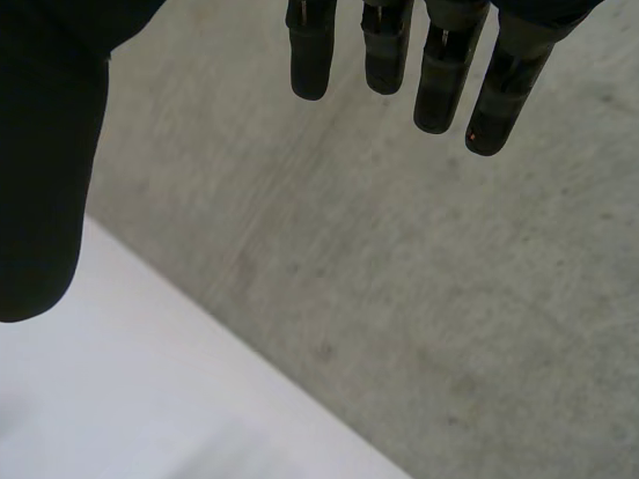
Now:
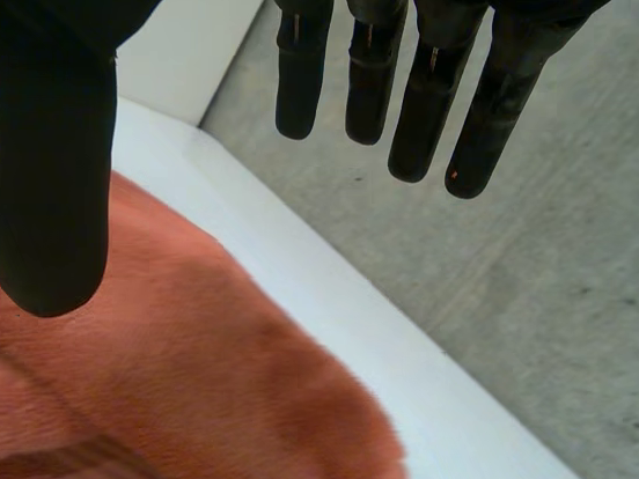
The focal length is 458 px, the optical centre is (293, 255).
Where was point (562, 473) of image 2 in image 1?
[288, 388]
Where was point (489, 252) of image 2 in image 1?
[237, 244]
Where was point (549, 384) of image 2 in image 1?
[280, 332]
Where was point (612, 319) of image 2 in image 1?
[312, 285]
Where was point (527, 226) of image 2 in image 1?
[259, 224]
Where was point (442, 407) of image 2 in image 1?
[203, 362]
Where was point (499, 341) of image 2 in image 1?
[249, 307]
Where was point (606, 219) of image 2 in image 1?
[304, 218]
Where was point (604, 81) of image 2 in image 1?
[298, 122]
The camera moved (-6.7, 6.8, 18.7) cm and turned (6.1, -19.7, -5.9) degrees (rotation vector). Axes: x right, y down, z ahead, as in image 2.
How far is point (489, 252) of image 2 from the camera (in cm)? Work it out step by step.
Match in image 1: (237, 244)
Lens distortion: small
Corrected for the turn = (237, 244) rotated by (-6.1, 19.7, 5.9) degrees = (395, 296)
Disparity in x = 395 - 489 = -94 px
Pixels from centre = 395 - 293 = 102 px
Depth = (focal length * move right - pixels from centre * move ahead) / disparity = (458 * (-6.7) - 102 * 18.7) / (-94) = (-3068.6 - 1907.4) / (-94) = -4976 / (-94) = 52.9 cm
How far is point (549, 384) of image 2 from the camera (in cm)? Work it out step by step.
Match in image 1: (280, 332)
Lens distortion: small
Corrected for the turn = (280, 332) rotated by (-6.1, 19.7, 5.9) degrees = (433, 395)
Disparity in x = 433 - 549 = -116 px
Pixels from centre = 433 - 293 = 140 px
Depth = (focal length * move right - pixels from centre * move ahead) / disparity = (458 * (-6.7) - 140 * 18.7) / (-116) = (-3068.6 - 2618) / (-116) = -5686.6 / (-116) = 49.0 cm
